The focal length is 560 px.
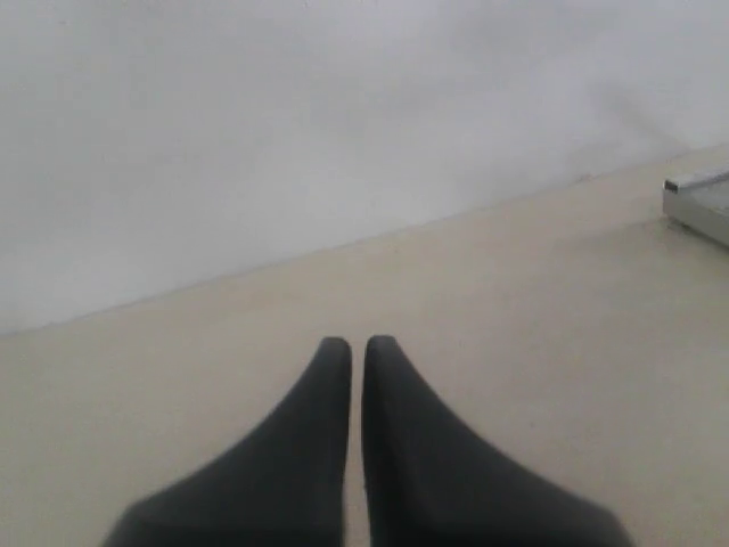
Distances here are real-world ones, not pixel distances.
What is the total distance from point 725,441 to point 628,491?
7.0 cm

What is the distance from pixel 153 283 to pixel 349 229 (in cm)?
25.1

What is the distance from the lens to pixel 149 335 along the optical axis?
611mm

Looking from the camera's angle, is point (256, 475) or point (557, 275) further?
point (557, 275)

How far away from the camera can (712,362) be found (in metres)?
0.394

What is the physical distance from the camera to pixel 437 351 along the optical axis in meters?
0.476

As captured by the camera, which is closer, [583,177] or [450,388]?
[450,388]

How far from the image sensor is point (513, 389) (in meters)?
0.414

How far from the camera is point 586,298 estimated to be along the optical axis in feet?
1.634

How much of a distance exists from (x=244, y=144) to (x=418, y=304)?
27.0 centimetres

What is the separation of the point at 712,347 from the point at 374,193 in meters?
0.391

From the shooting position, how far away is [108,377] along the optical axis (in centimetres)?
55.4

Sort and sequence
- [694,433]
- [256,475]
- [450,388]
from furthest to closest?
[450,388] → [694,433] → [256,475]

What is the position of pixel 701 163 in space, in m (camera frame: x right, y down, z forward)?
(0.416, -0.104, 0.696)

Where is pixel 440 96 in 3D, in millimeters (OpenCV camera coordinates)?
(89, -174, 644)

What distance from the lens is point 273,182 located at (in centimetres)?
66.1

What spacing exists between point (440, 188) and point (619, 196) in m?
0.209

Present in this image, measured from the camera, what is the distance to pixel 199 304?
65.2cm

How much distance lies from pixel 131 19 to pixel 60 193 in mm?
208

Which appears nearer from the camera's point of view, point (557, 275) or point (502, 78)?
point (557, 275)

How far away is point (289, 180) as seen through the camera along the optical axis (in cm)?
66.2

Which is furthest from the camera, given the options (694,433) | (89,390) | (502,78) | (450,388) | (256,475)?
(502,78)

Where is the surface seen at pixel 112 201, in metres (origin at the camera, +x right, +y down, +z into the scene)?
(-0.284, -0.053, 0.642)
